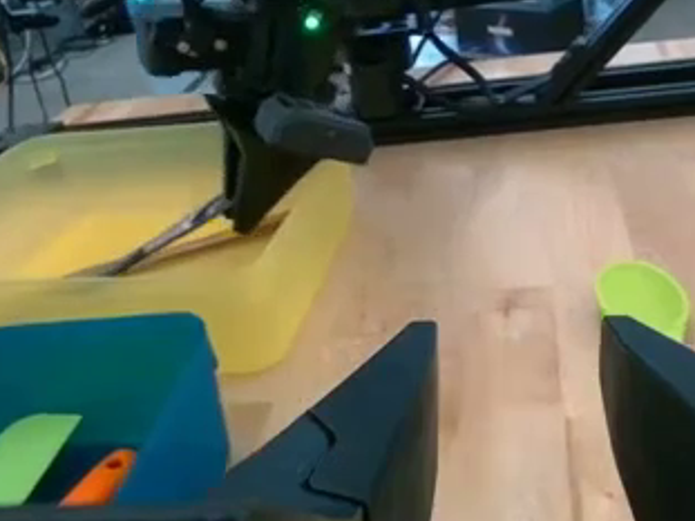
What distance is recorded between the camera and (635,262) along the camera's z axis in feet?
1.201

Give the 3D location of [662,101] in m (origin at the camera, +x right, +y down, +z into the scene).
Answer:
(0.243, -0.123, 0.526)

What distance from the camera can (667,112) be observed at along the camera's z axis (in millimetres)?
527

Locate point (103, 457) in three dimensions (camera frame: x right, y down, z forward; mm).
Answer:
(-110, 89, 355)

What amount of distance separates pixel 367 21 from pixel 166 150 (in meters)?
0.181

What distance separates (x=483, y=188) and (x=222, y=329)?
215mm

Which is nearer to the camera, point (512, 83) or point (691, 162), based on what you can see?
point (691, 162)

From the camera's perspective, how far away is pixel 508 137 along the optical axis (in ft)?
1.827

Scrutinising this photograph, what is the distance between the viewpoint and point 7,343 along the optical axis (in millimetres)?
346

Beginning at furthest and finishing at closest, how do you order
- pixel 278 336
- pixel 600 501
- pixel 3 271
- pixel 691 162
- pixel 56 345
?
pixel 3 271, pixel 691 162, pixel 278 336, pixel 56 345, pixel 600 501

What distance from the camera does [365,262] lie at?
0.453 meters

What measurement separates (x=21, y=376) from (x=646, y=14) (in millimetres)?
446

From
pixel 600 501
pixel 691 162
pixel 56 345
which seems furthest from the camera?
pixel 691 162

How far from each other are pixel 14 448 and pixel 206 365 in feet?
0.343

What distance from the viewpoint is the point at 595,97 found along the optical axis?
1.784 feet

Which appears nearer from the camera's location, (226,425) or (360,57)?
(226,425)

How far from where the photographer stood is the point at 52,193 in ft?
1.907

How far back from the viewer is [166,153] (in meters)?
0.549

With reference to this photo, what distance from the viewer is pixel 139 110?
0.783m

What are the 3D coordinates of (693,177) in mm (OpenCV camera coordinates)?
(229, -55, 451)

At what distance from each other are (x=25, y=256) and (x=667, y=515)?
0.538 m

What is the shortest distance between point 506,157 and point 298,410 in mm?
266
